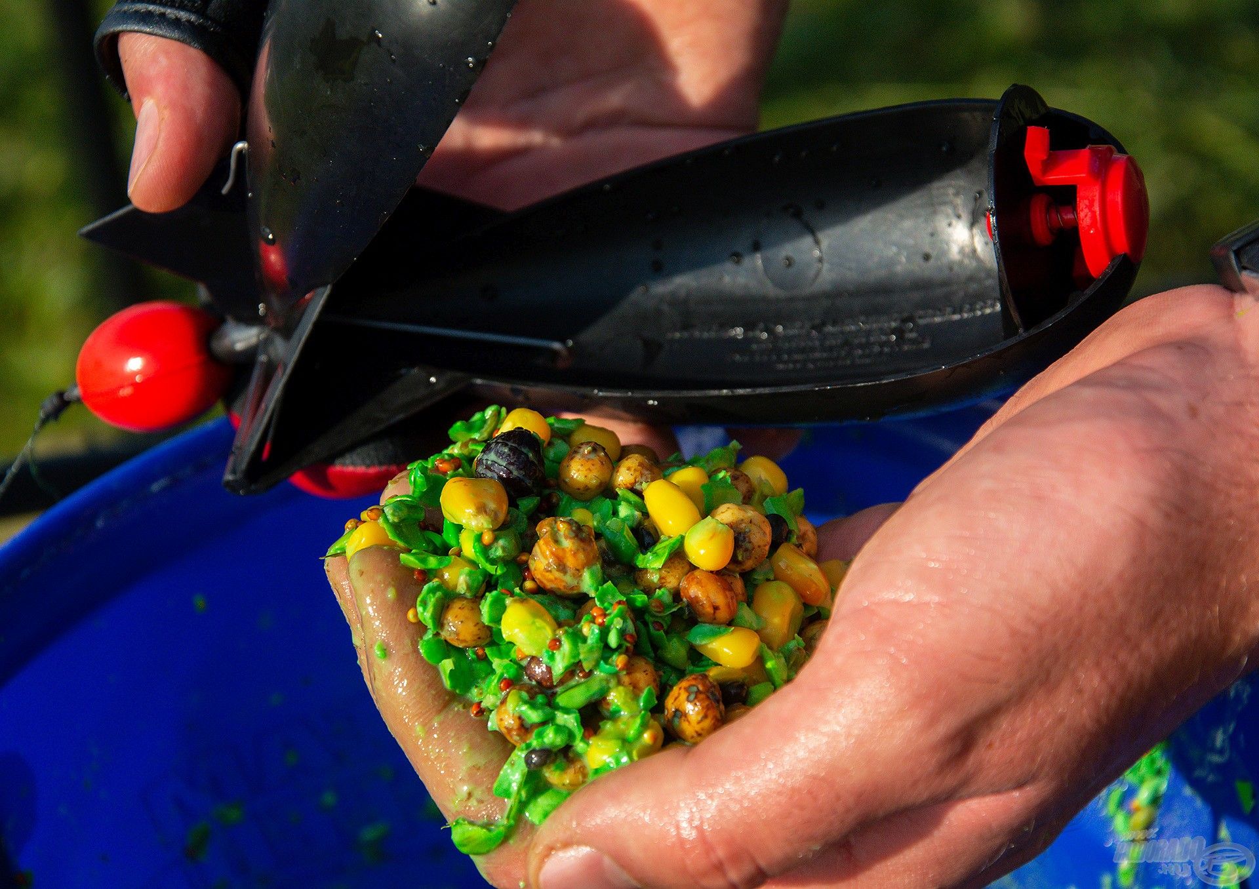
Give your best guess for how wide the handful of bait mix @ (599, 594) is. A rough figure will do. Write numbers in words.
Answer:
eight centimetres
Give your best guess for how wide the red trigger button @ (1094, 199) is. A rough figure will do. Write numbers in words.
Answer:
three centimetres
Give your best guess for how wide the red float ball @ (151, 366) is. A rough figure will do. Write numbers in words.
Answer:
two centimetres
